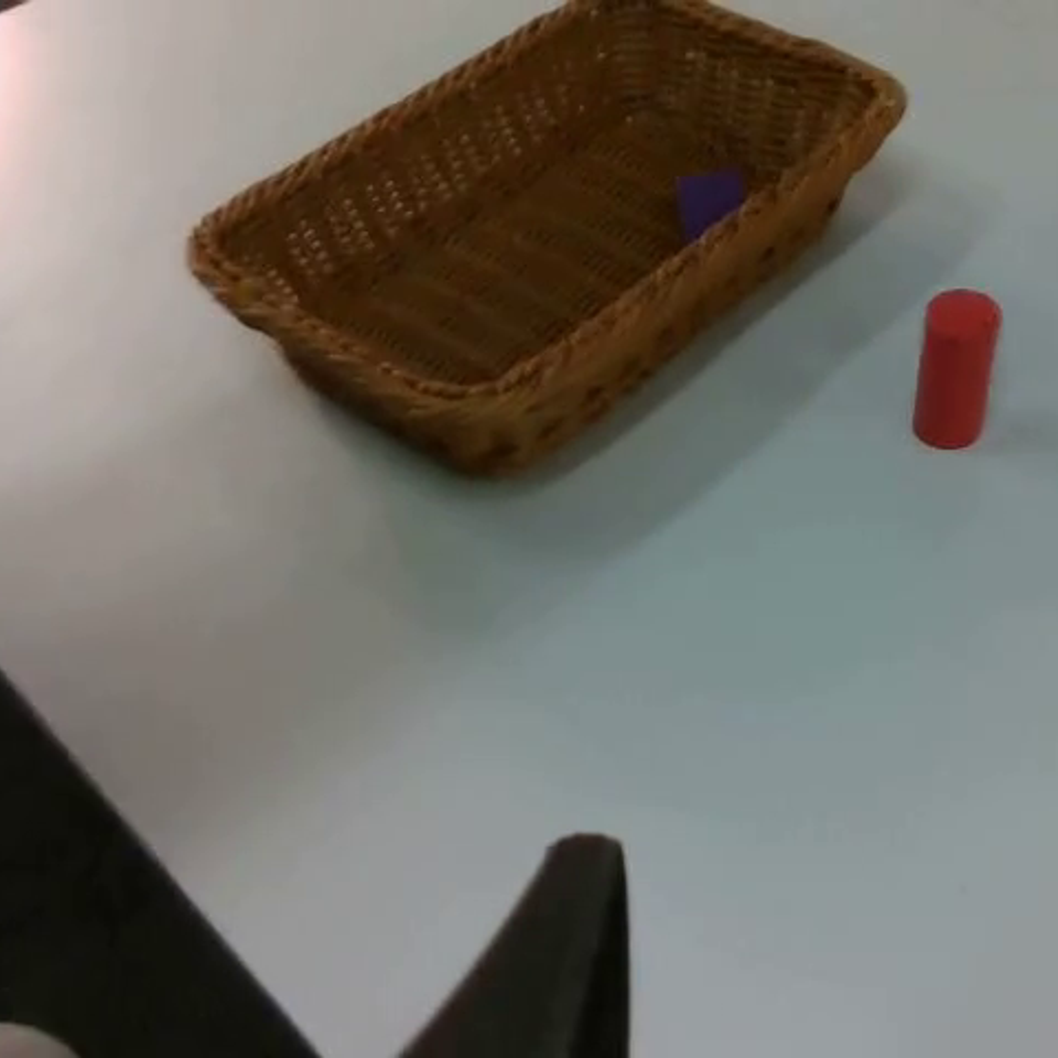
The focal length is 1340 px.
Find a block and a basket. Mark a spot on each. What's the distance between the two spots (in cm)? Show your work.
Block: at (708, 199), depth ≈ 62.0 cm
Basket: at (424, 252), depth ≈ 64.8 cm
Offset across the image ≈ 13.7 cm
Depth offset = 64.8 - 62.0 = 2.8 cm
Total distance = sqrt(offset across the image^2 + depth offset^2) = sqrt(13.7^2 + 2.8^2) = 14.0 cm
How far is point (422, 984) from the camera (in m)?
0.41
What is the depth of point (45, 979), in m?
1.23
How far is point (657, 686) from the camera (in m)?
0.48
